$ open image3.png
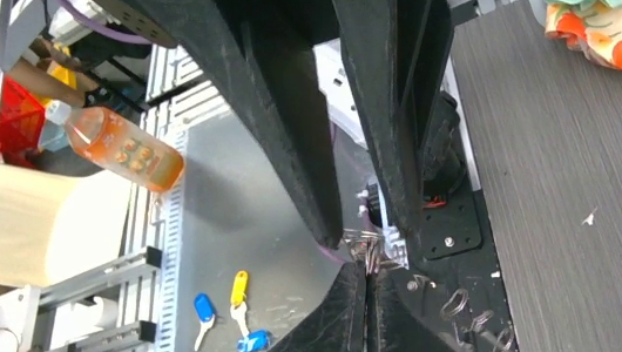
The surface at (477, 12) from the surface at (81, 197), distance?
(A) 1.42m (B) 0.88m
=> A
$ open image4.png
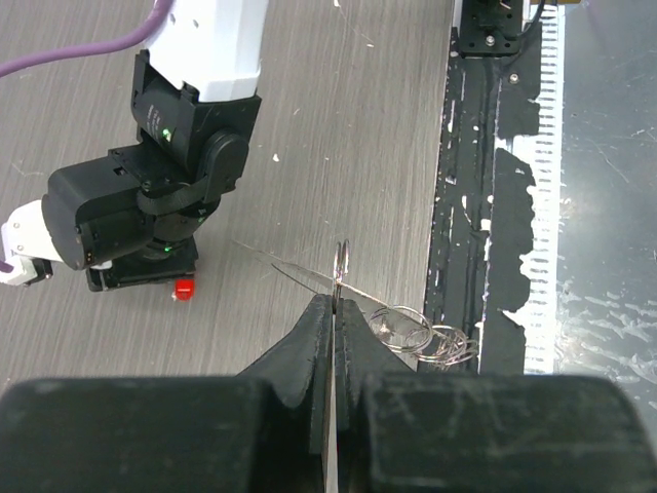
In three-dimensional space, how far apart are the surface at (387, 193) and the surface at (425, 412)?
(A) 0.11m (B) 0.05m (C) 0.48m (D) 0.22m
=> C
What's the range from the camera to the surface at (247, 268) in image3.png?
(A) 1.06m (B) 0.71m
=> B
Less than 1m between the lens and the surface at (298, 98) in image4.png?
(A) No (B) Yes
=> B
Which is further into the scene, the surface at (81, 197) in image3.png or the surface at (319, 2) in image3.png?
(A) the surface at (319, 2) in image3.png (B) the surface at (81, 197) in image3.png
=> B
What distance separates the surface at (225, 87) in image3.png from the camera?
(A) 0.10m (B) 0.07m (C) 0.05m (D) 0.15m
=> D
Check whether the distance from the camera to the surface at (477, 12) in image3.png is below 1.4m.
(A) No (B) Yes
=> B
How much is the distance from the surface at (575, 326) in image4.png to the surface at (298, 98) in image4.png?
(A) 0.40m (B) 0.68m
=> A
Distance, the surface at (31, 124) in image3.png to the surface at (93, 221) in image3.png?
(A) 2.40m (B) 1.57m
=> B
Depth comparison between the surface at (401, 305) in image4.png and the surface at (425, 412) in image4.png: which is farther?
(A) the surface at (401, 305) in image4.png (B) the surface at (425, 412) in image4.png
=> A
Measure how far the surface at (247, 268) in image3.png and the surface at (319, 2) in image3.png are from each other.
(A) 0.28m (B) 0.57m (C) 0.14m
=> B
